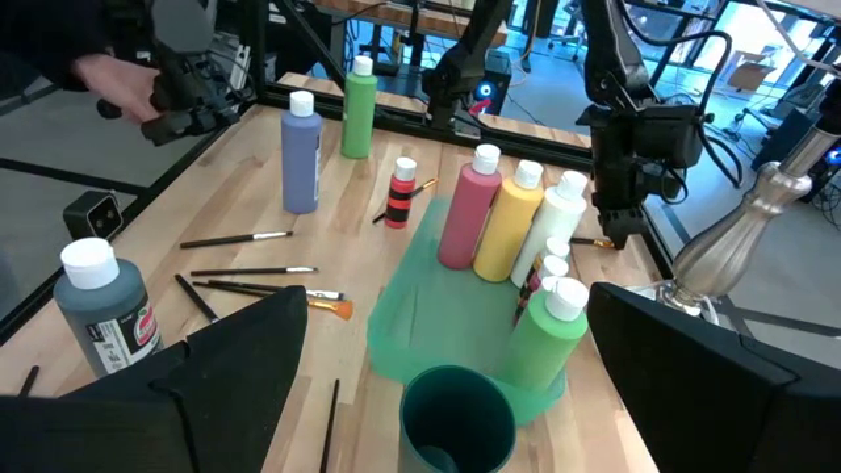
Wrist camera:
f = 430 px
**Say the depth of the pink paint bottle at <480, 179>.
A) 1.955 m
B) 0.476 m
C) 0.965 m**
B

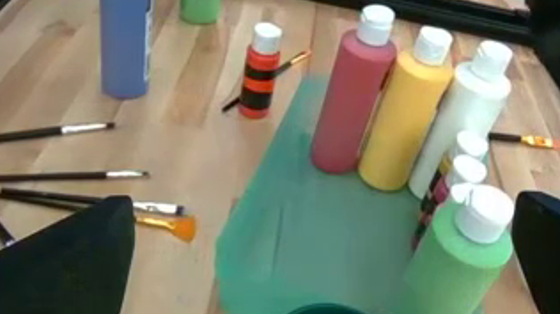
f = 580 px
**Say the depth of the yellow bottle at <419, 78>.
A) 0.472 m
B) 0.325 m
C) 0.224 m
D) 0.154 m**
A

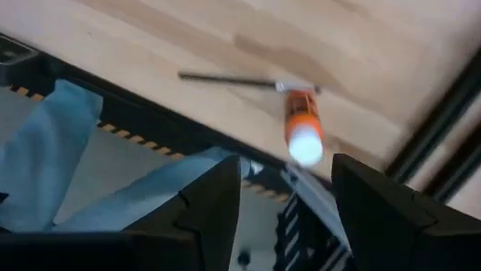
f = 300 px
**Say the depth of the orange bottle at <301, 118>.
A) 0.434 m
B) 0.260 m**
B

